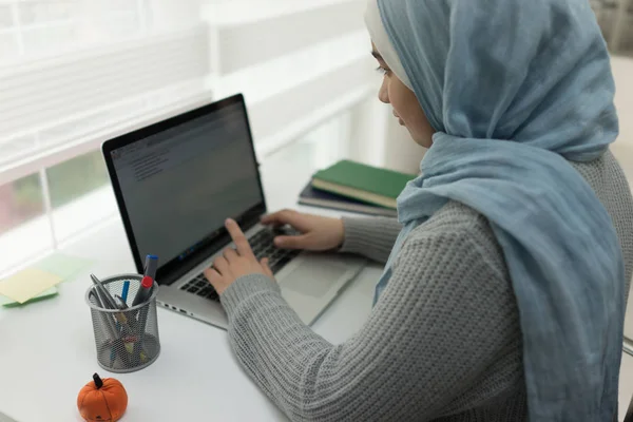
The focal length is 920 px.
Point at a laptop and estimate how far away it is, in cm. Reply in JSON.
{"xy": [197, 207], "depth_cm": 136.4}
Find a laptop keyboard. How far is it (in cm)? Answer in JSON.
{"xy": [259, 251], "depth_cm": 140.5}
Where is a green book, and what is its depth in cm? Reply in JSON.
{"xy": [362, 183], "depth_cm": 159.4}
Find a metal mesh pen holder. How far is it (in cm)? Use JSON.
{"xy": [125, 327], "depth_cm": 112.1}
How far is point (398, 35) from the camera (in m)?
1.05
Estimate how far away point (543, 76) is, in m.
1.02
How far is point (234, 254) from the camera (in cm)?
129.4
